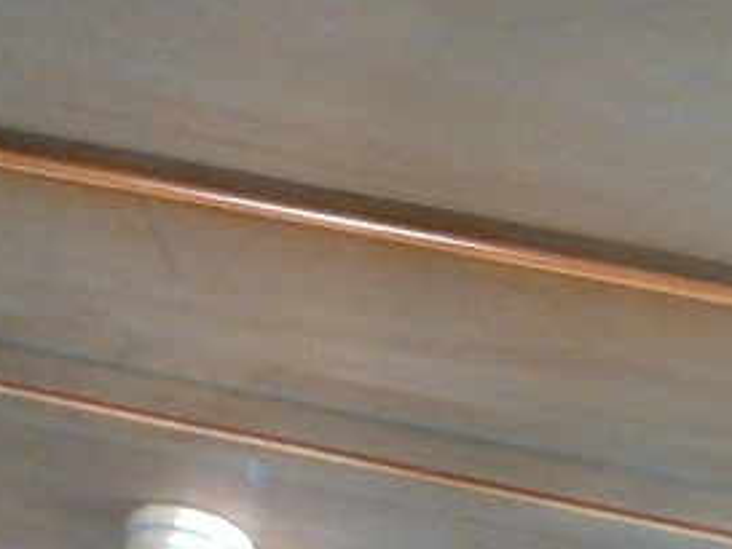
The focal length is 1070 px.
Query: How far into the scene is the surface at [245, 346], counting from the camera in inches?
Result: roughly 4.1 inches
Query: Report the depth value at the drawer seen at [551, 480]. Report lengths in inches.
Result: roughly 4.5 inches
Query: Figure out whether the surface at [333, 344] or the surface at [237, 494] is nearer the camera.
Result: the surface at [333, 344]
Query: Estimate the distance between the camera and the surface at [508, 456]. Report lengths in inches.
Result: roughly 4.5 inches
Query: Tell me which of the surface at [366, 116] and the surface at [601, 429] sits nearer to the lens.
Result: the surface at [366, 116]
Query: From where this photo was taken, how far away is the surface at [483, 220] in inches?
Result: roughly 3.4 inches
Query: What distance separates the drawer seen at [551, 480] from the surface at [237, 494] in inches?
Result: roughly 1.6 inches
